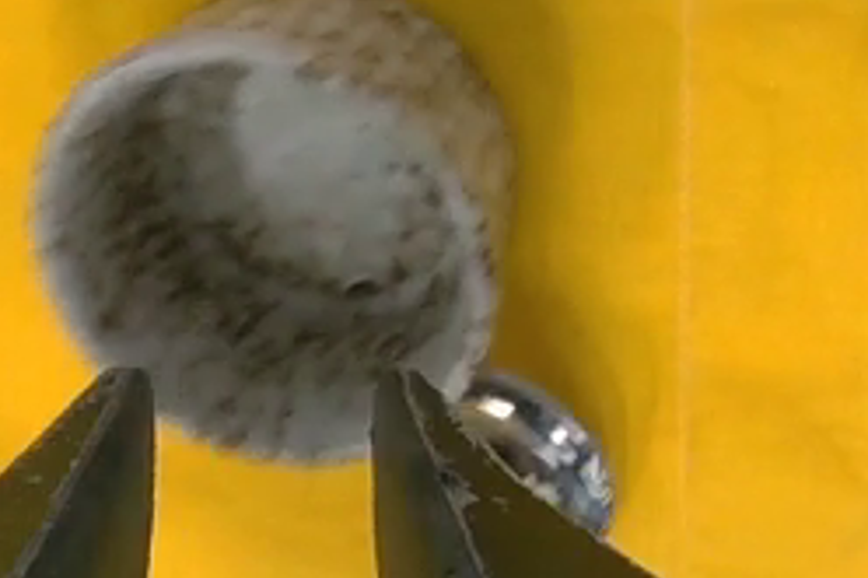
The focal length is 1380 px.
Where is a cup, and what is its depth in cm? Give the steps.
Position in the image: (278, 211)
Endpoints: (79, 341), (497, 113)
Span in pixels = √((497 - 79)² + (341 - 113)²) = 476 px
Real span ≈ 7.5 cm
Distance from the camera = focal length · real span / span in pixels = 1380 · 7.5 / 476 = 21.7 cm
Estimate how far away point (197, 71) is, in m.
0.23
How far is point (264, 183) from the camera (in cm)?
23.5
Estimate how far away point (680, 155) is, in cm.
21.3
